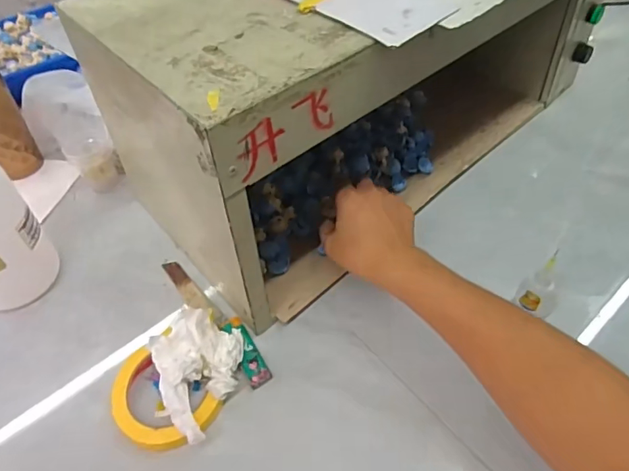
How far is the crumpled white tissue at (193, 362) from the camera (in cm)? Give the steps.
Endpoints: (194, 309), (194, 444)
Actual size ~ 13.1 cm
Size in the image = 444 - 309 = 135 px
Focal length ~ 490 px
Depth = focal length * actual size / size in the image = 490 * 13.1 / 135 = 47.5 cm
